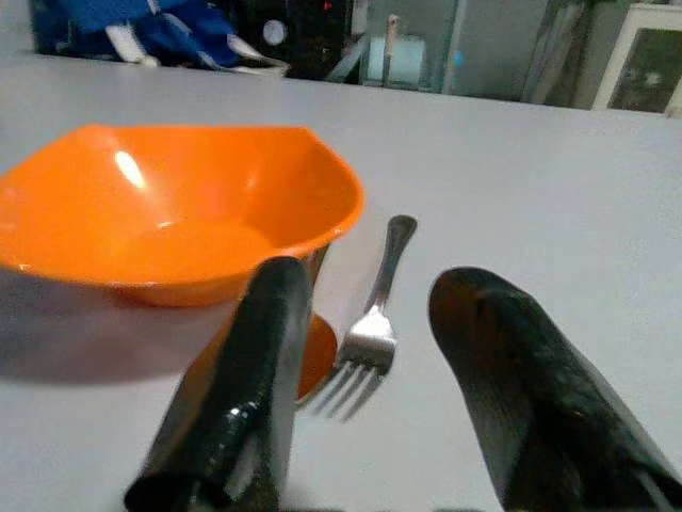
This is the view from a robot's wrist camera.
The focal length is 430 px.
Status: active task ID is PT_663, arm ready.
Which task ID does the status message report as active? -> The active task ID is PT_663.
Camera distance of the fork @ [375, 321], in inches? -> 8.3 inches.
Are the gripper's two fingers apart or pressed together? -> Apart, so it's open.
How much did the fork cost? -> I can't tell the fork's price from a photo.
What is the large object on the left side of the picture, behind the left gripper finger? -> It is an orange bowl.
